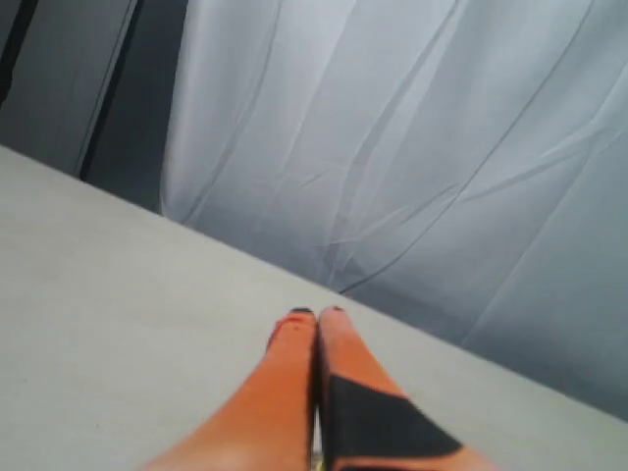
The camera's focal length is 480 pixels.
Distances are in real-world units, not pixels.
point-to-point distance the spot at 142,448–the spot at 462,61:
59.6 centimetres.
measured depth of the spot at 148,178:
98.2 centimetres.
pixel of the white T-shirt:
Not visible.
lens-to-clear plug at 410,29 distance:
Clear plug not found.
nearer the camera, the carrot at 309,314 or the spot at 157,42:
Not in view.
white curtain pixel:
392,148
